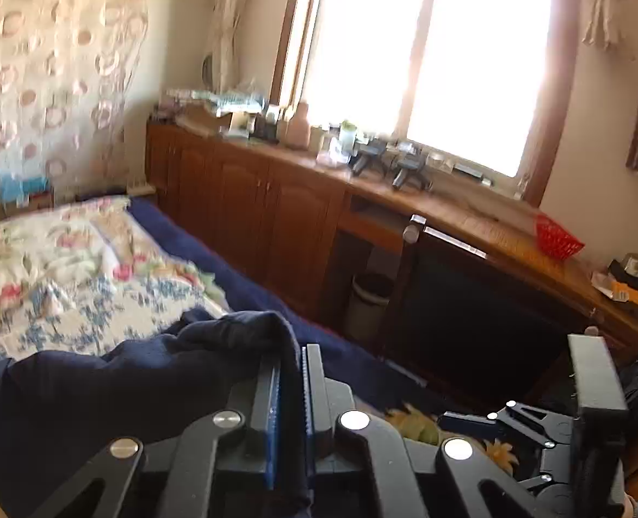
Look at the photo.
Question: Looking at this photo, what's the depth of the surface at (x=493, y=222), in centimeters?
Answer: 125 cm

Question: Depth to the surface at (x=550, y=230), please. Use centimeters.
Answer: 107 cm

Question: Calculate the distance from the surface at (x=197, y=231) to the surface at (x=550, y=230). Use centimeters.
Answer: 176 cm

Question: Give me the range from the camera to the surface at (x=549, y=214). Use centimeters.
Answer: 120 cm

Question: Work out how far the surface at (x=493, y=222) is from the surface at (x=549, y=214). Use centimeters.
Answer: 29 cm

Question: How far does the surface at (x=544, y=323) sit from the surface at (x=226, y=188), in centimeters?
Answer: 146 cm

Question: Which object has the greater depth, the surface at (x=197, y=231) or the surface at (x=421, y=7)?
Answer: The surface at (x=197, y=231)

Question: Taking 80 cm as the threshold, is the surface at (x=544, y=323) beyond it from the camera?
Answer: No

